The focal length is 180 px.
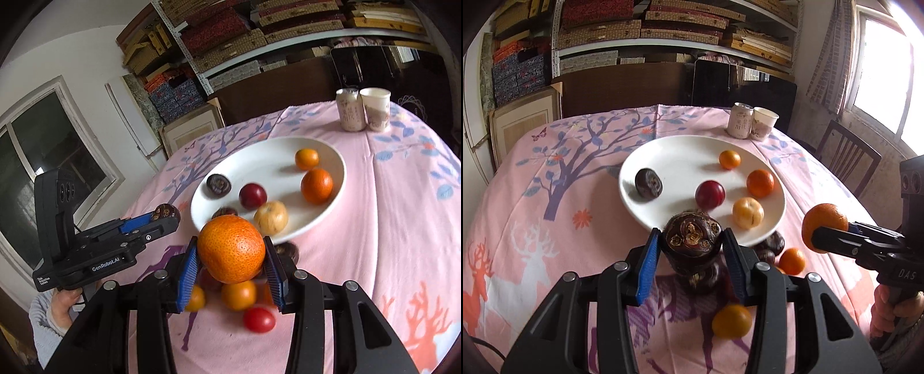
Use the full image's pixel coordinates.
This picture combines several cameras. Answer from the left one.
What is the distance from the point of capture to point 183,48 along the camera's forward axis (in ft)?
3.020

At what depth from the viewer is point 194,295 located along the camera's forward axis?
17.5cm

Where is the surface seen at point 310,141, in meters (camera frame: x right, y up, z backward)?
(0.146, 0.101, -0.296)

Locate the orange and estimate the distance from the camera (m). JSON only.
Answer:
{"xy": [232, 249], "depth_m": 0.094}

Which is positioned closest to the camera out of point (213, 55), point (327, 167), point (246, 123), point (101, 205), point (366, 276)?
point (366, 276)

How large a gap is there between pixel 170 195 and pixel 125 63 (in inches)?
64.37

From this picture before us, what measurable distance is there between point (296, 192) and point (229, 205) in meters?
0.113

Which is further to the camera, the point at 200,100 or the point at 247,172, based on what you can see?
the point at 200,100

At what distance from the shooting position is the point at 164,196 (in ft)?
1.519

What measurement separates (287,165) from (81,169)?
1.594 m

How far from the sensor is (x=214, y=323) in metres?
0.163

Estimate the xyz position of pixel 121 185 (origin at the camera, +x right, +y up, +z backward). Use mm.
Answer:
(-886, 84, -1232)

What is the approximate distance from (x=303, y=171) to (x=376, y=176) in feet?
0.419

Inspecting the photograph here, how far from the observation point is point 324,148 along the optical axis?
0.867ft

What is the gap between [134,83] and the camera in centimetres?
123.0

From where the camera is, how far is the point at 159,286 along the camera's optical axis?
0.066m

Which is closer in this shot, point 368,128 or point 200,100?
point 368,128

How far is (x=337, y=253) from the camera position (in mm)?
163
